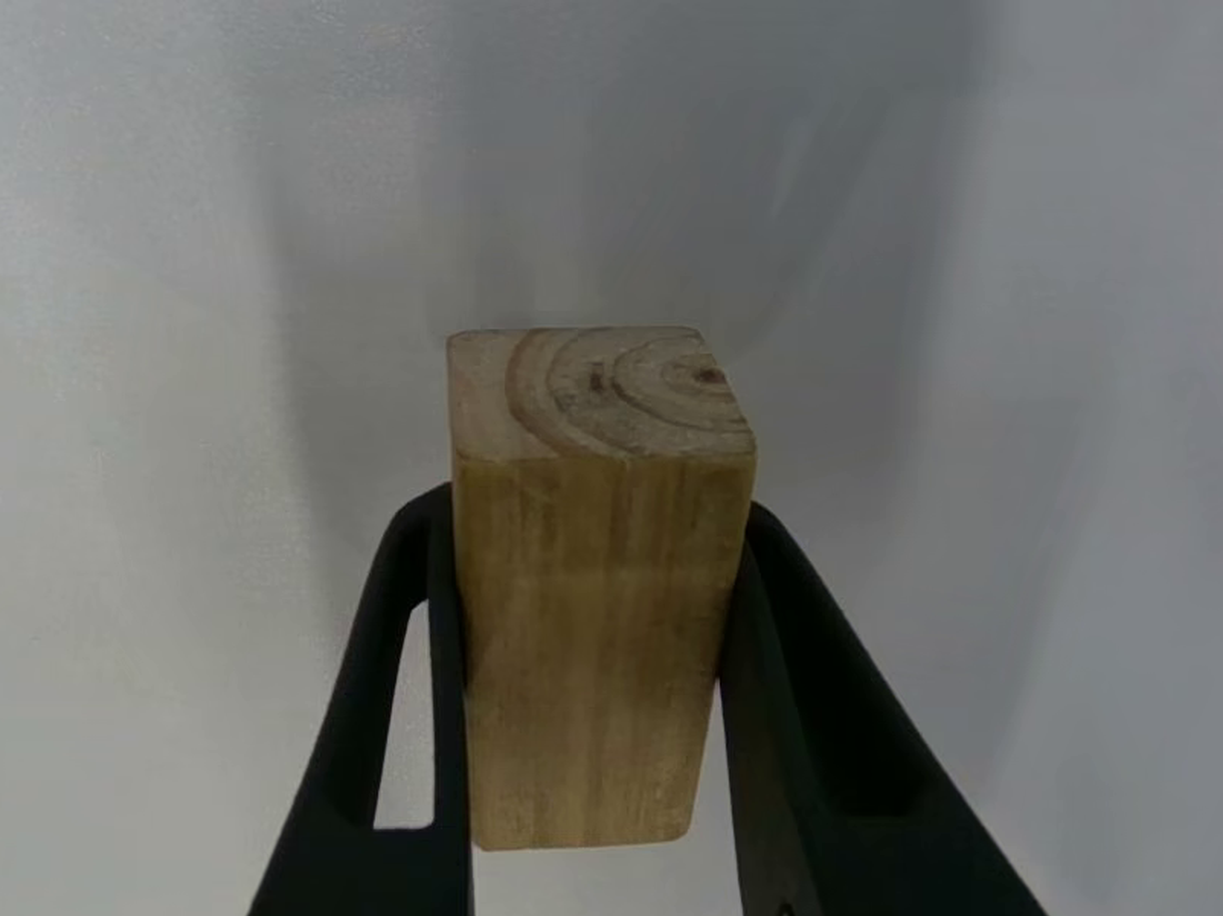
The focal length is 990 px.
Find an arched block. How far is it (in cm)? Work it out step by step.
Position in the image: (597, 579)
Opposite edges: (461, 592), (734, 581)
Size in pixels = sqrt((734 - 461)^2 + (592 - 581)^2) = 273 px
Real size: about 2.8 cm
Depth = focal length * real size / size in pixels = 990 * 2.8 / 273 = 10.2 cm
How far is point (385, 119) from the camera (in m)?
0.116
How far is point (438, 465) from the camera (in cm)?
14.0
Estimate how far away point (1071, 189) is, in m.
0.121
